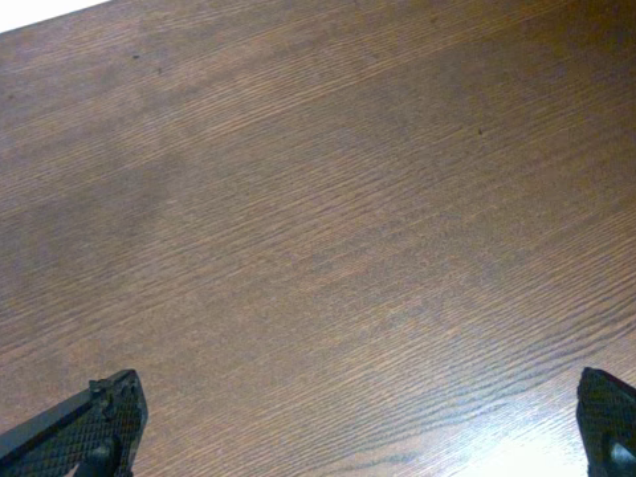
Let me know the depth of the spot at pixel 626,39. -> The spot at pixel 626,39 sits about 36.8 centimetres away.
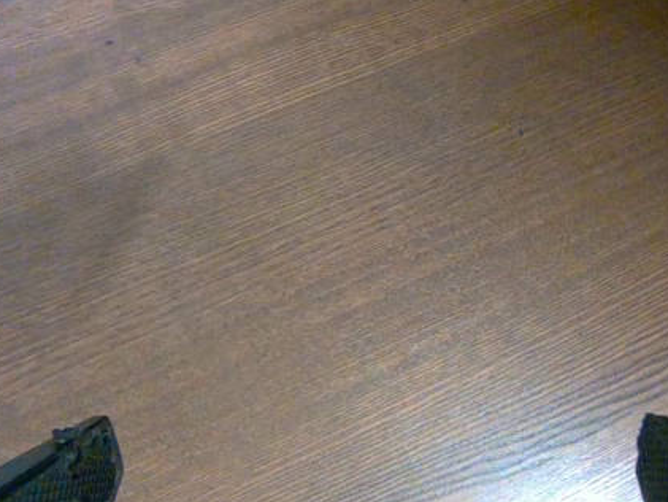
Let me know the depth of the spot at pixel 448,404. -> The spot at pixel 448,404 sits about 30.3 centimetres away.
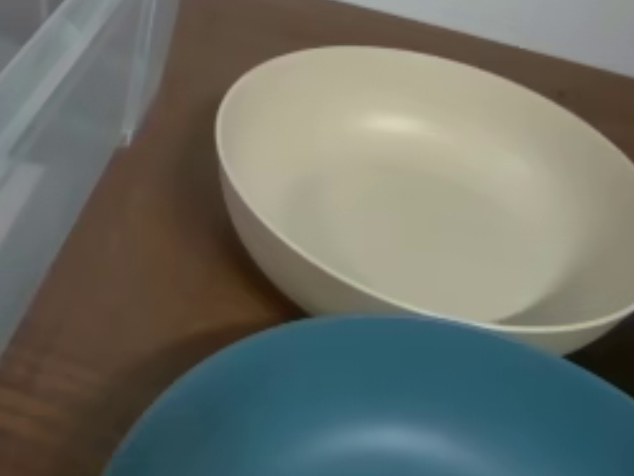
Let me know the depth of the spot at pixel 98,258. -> The spot at pixel 98,258 sits about 34.5 centimetres away.
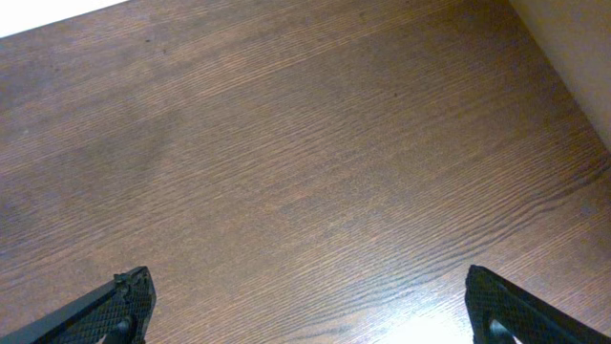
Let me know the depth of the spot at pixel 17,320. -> The spot at pixel 17,320 sits about 27.1 centimetres away.
